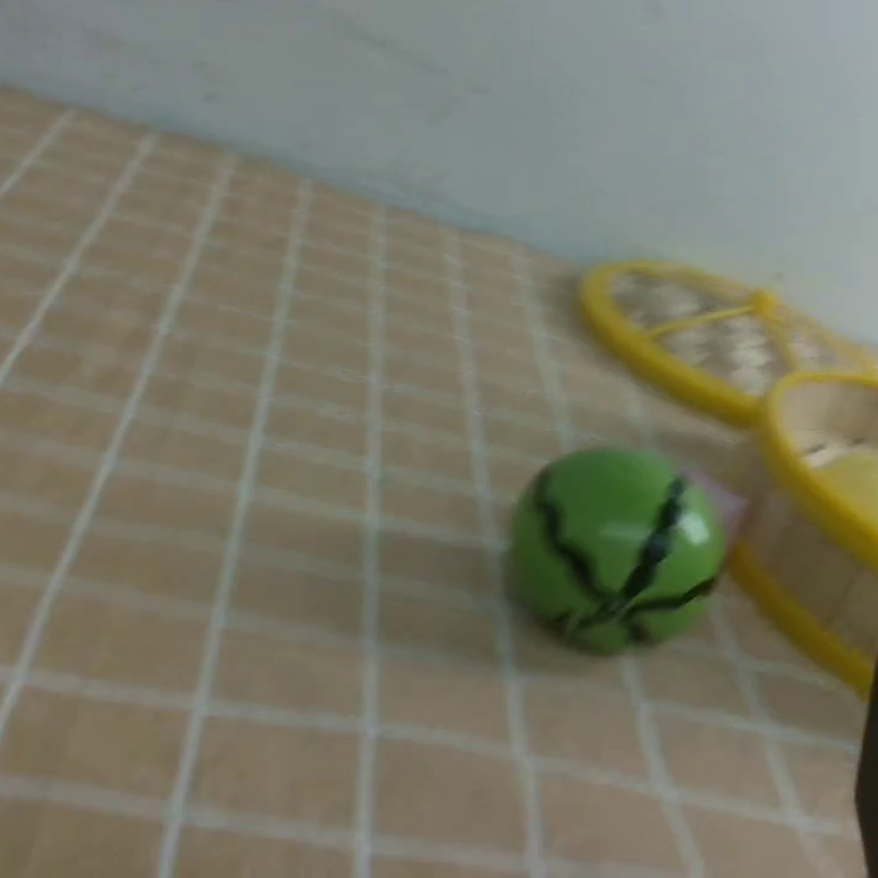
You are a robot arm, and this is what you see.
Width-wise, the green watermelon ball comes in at 3.0 inches.
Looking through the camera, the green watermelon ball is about 14.3 inches away.
